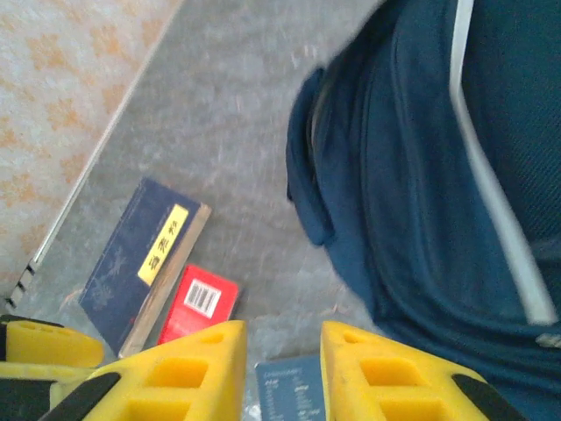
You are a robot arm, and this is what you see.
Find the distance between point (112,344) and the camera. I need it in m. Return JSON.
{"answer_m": 0.372}
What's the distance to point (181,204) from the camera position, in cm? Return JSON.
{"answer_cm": 39.7}
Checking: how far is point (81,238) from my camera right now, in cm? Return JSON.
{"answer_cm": 48.7}
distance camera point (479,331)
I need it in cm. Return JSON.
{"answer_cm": 18.7}
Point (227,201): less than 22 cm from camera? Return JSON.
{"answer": false}
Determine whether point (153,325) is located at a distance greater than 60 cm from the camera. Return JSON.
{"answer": false}
